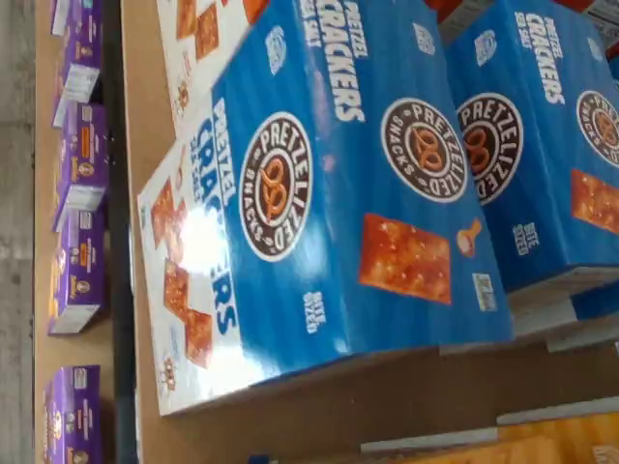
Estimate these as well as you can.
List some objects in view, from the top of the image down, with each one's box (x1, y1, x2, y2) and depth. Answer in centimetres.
blue pretzel cracker box: [138, 0, 511, 414], 19.2 cm
blue pretzel cracker box: [447, 0, 619, 308], 27.1 cm
purple snack box: [52, 0, 103, 128], 90.5 cm
purple snack box: [52, 102, 108, 232], 83.9 cm
purple snack box: [48, 211, 104, 335], 79.4 cm
purple snack box: [44, 365, 103, 464], 72.9 cm

